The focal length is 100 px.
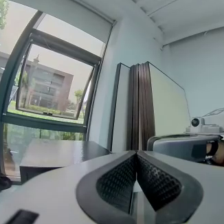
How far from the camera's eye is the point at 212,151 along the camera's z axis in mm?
105

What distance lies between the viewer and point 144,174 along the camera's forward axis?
83 millimetres

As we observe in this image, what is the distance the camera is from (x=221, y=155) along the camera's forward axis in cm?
10.2

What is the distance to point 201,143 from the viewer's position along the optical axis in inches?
3.88
